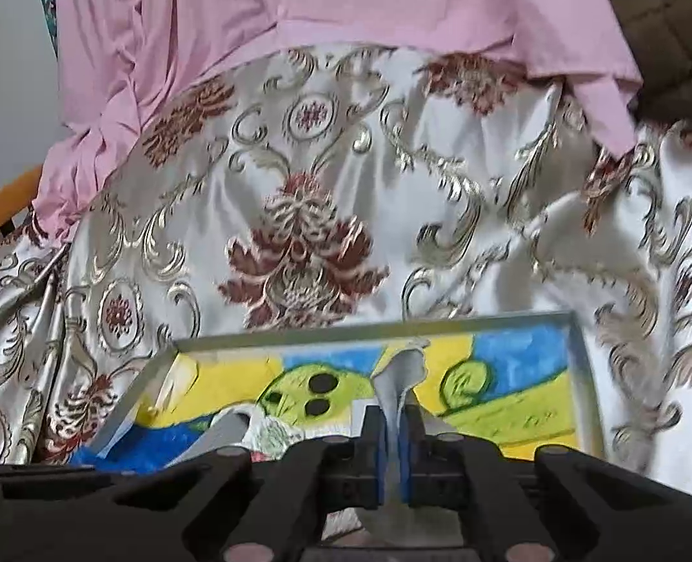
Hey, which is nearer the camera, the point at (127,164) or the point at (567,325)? the point at (567,325)
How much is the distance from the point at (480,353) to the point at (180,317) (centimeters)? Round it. 30 cm
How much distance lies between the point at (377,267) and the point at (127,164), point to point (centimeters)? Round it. 41 cm
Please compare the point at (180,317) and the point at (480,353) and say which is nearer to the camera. the point at (480,353)
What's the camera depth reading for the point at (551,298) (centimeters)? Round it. 36 cm
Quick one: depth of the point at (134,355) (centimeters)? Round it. 45 cm
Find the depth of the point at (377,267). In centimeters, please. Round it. 45 cm
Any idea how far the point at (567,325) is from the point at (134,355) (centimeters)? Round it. 40 cm
